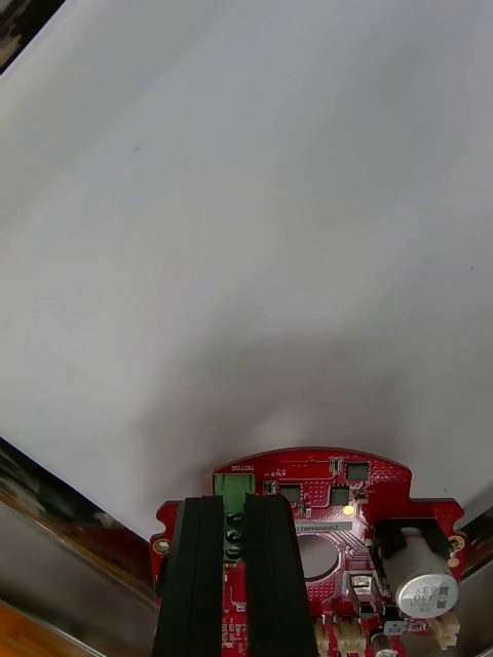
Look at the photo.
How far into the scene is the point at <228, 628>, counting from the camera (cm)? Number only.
11.7
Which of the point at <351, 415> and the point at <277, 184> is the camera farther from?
point at <351, 415>
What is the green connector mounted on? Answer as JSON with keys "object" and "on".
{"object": "green connector", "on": "red circuit board"}
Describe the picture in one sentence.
Black gripper fingers reach in from the bottom edge over a red circuit board with a green terminal connector and a silver cylindrical component, beside a large, mostly empty white surface.
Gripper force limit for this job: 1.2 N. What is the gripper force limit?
1.2 N
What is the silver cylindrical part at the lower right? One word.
Capacitor
